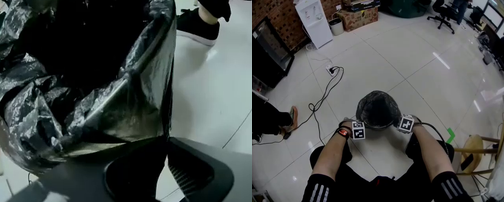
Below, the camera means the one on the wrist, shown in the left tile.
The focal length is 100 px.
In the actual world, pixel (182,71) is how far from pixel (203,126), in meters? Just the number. 0.219
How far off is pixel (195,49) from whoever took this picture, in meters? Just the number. 0.340
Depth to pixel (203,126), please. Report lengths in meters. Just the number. 0.265
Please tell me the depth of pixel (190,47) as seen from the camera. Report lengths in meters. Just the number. 0.351
